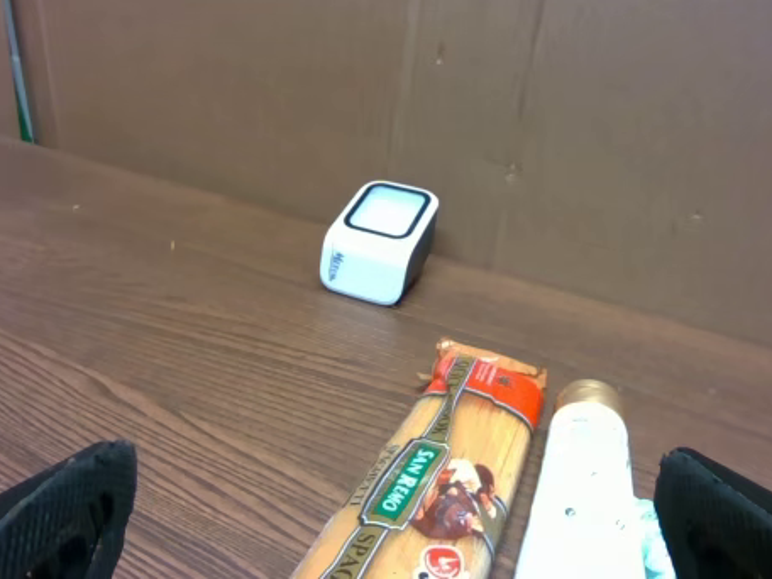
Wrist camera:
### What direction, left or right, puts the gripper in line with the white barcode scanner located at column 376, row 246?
Left

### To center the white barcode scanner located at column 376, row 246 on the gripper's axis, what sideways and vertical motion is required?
0.9in to the left, then 5.0in down

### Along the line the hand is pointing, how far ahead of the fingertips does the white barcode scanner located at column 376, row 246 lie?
~16.5in

